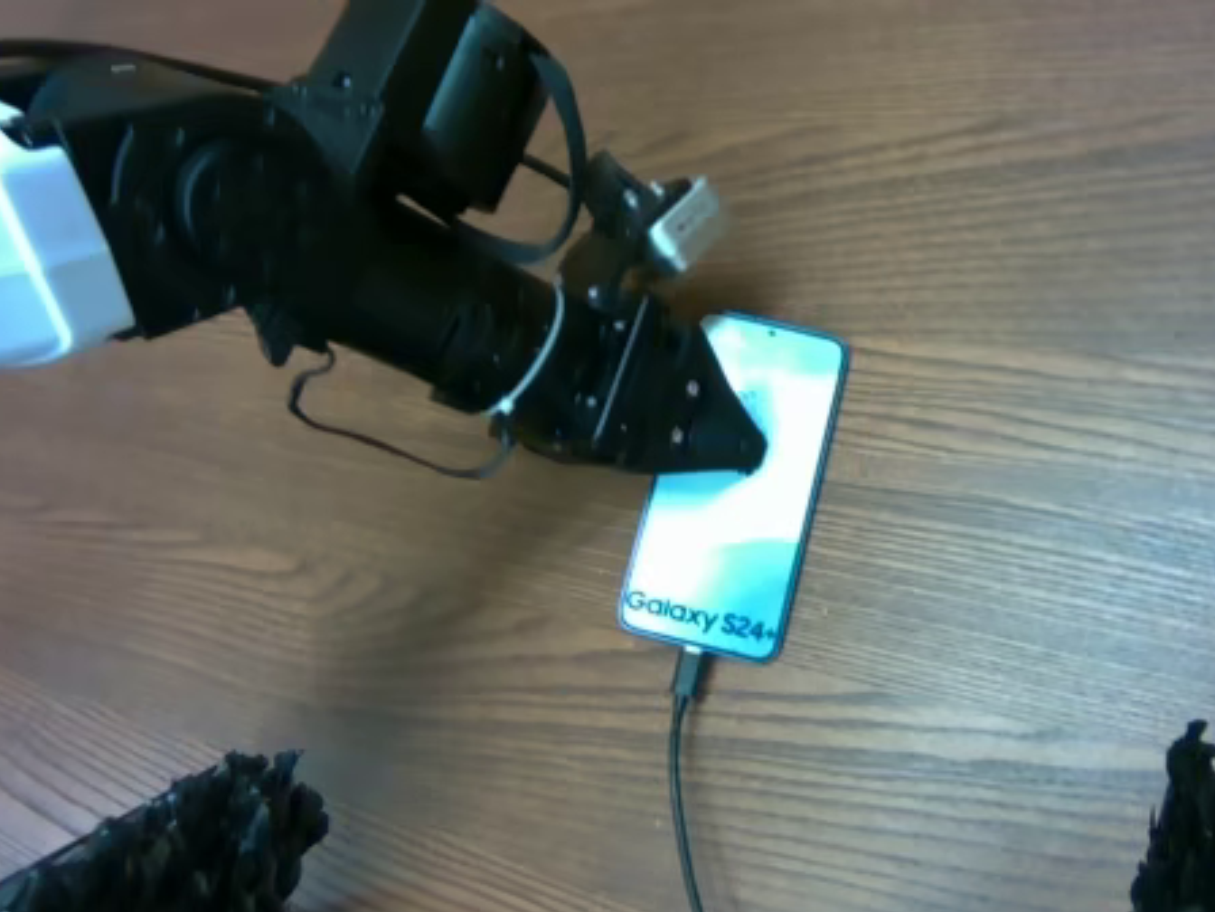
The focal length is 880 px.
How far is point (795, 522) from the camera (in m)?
0.41
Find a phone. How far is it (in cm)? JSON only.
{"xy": [706, 595], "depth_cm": 40.9}
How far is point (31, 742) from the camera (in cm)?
58.8
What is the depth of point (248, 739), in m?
0.52
